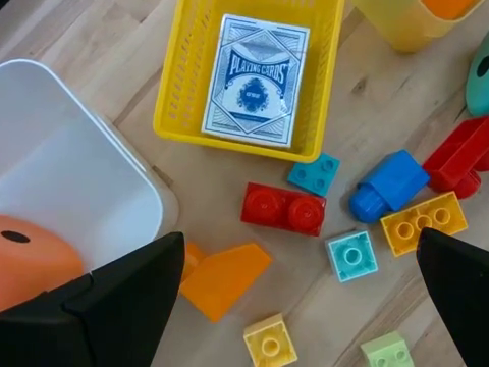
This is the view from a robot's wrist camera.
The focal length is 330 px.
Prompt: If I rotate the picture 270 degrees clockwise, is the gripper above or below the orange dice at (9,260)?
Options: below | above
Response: above

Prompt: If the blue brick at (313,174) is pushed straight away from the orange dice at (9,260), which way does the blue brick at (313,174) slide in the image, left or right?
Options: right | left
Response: right

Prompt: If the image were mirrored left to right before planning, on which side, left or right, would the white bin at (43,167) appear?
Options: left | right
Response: right

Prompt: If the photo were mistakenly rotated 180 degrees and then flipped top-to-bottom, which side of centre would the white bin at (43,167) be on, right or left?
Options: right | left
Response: right

